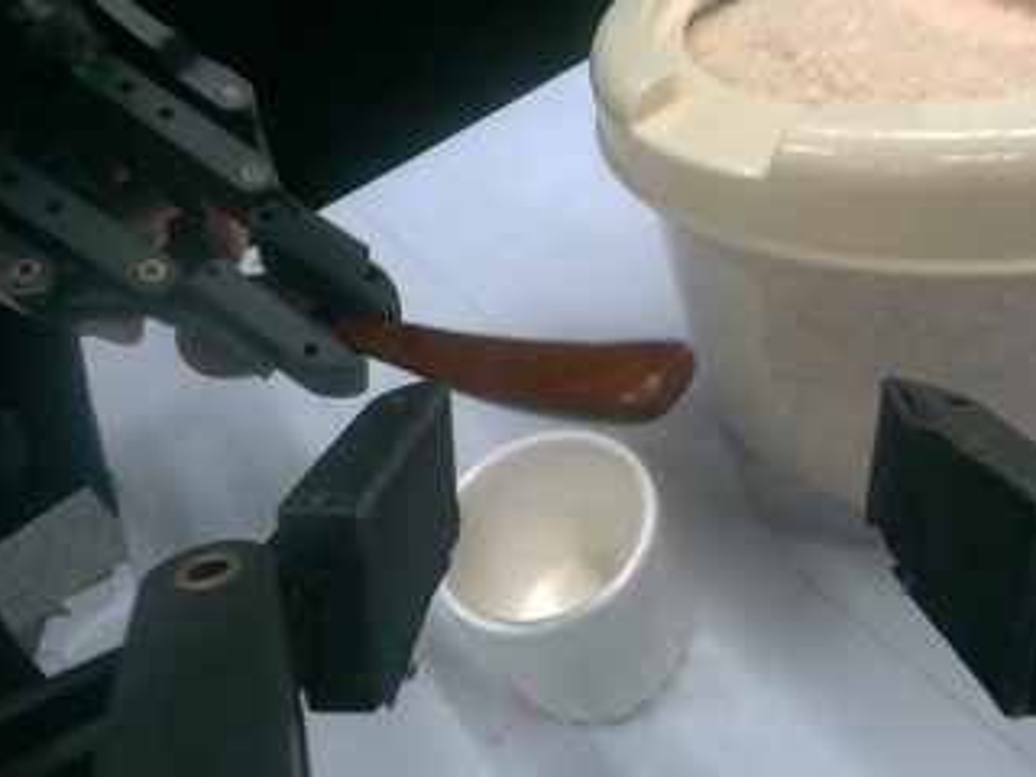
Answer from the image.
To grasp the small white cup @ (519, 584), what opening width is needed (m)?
The true width of the small white cup @ (519, 584) is 0.056m.
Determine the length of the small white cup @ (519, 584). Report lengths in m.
Physically, the small white cup @ (519, 584) is about 0.084m in length.
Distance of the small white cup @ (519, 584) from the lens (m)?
From the lens, the small white cup @ (519, 584) is about 0.228m away.
